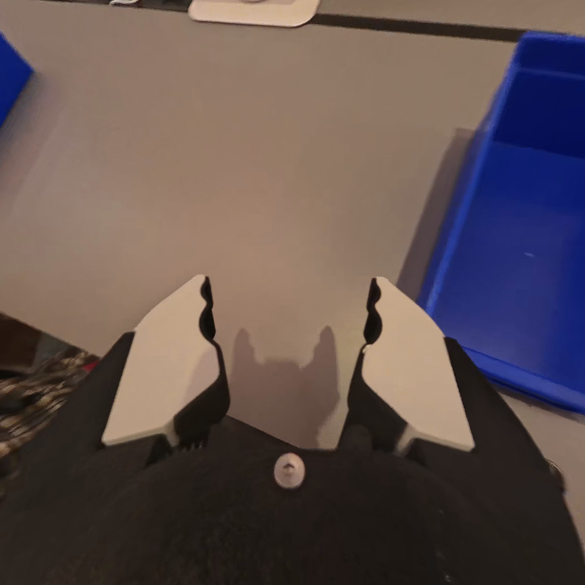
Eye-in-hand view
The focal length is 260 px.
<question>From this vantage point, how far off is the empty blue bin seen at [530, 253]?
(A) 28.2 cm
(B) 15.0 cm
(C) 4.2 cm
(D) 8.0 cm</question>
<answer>A</answer>
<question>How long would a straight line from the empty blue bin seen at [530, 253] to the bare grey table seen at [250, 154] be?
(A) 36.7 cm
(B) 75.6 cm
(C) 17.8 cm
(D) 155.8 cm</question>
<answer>A</answer>
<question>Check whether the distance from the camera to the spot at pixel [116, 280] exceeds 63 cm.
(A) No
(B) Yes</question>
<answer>A</answer>
